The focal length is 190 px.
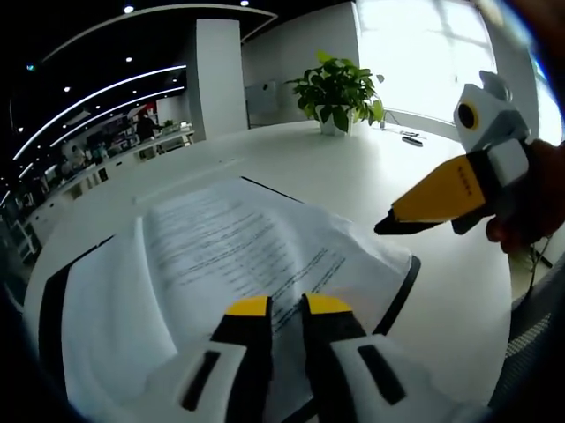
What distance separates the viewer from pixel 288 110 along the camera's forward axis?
273.0 centimetres

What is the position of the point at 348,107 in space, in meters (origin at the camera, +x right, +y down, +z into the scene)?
(0.225, -0.372, 0.561)

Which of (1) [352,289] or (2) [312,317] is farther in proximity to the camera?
(1) [352,289]

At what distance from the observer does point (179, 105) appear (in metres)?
5.11

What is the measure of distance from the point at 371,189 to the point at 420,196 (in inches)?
7.68

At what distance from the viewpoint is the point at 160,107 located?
4.65m

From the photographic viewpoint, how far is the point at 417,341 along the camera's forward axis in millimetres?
80

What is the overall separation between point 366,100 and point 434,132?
61.11 inches

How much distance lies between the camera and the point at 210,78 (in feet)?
6.55

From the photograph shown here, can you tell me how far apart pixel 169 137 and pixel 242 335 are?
2.59 metres

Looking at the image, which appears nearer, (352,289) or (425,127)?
(352,289)

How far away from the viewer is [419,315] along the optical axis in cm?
9.6

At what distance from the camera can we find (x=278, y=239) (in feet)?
0.57

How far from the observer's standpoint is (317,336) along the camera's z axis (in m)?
0.07

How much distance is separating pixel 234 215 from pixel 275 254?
3.31 inches

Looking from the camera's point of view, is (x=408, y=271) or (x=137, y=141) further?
(x=137, y=141)

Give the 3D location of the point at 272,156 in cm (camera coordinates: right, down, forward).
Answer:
(-3.2, -13.8, 45.1)

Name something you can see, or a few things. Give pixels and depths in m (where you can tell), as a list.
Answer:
- printed page [229,238]: 0.178 m
- potted plant [340,93]
